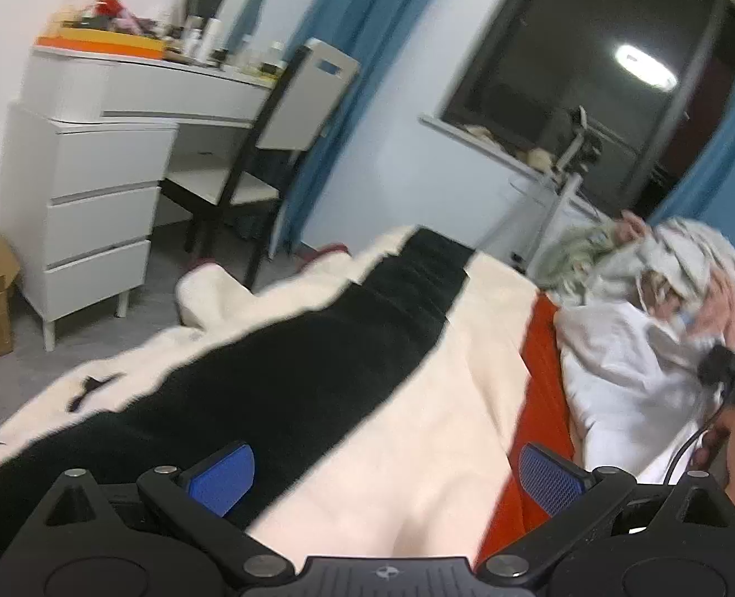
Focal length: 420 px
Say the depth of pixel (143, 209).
approximately 99.0 centimetres
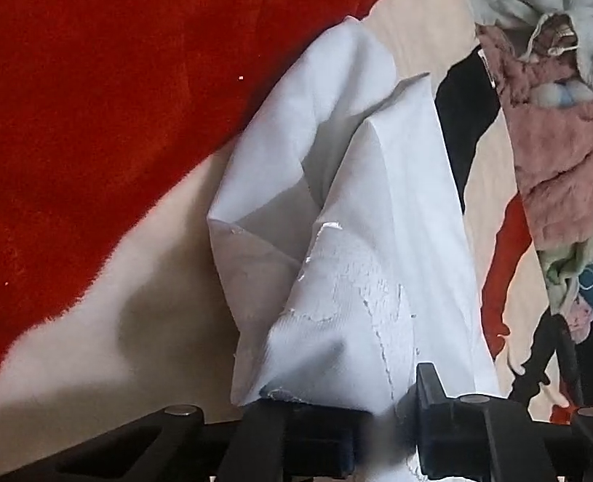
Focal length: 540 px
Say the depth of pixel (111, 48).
approximately 15.4 centimetres
